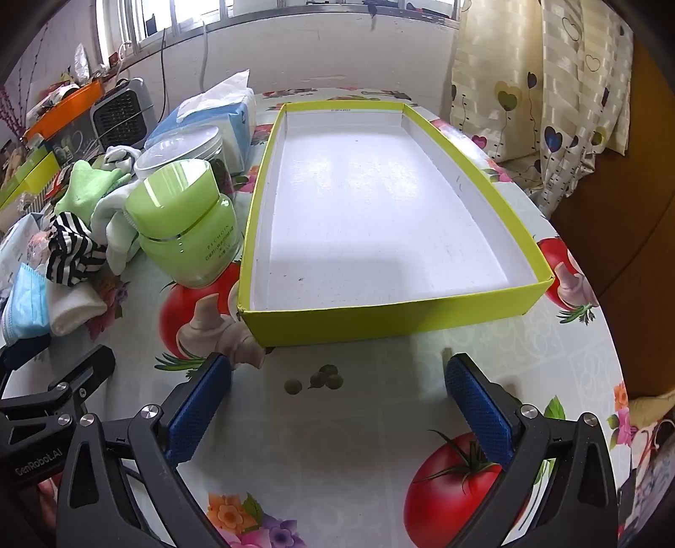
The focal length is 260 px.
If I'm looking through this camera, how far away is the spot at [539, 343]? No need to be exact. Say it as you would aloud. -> four inches
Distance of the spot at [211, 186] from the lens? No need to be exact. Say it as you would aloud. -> four inches
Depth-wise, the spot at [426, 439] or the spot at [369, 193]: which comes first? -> the spot at [426, 439]
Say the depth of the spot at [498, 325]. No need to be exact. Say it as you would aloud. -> five inches
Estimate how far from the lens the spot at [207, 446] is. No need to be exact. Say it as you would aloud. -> four inches
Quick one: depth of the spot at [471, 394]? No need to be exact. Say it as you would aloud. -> three inches
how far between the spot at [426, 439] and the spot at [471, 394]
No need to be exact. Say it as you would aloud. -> one inch
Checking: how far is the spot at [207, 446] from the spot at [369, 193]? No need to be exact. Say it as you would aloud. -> seven inches
